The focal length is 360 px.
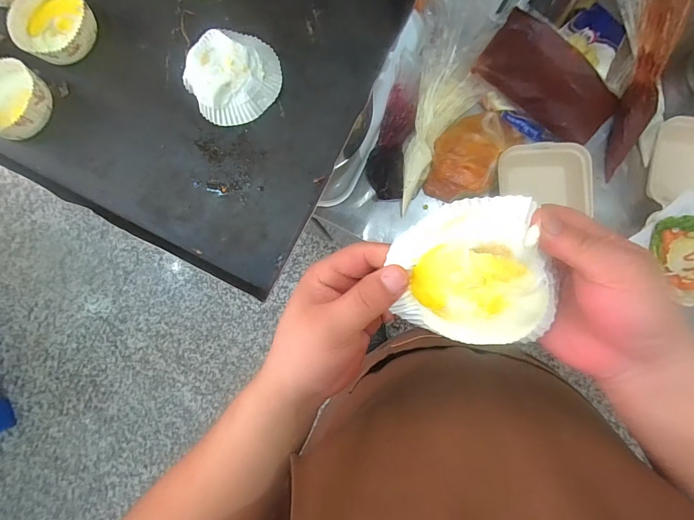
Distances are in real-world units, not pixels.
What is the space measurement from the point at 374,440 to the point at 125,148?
44.1 cm

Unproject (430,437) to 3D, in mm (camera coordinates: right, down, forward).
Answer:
(57, 122, 245)

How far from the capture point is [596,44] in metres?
0.671

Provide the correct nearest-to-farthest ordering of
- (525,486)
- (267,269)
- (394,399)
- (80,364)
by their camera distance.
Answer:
(525,486) → (394,399) → (267,269) → (80,364)

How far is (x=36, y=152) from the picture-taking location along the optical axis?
17.74 inches

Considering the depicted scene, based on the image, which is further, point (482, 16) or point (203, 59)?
point (482, 16)

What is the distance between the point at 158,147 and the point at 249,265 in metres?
0.189

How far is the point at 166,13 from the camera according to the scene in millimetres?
451

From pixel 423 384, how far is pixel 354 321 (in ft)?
0.382

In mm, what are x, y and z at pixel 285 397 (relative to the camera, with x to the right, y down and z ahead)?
(-45, 101, 261)

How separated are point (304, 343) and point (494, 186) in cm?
49.5

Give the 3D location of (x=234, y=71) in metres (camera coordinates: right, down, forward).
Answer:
(-0.126, -0.211, 0.399)

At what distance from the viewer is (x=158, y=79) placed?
44.8 centimetres

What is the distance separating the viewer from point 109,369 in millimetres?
1518

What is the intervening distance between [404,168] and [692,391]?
48.1 centimetres

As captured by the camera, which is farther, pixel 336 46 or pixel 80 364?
pixel 80 364

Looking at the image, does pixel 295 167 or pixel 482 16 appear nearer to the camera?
pixel 295 167

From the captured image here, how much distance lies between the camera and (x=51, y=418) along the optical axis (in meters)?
1.511

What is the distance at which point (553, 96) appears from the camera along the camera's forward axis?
2.016 feet

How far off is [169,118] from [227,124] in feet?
0.270

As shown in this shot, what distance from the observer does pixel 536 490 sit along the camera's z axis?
201mm

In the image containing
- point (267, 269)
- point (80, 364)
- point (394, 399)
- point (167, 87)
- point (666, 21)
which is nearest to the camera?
point (394, 399)

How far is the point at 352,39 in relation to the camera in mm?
414
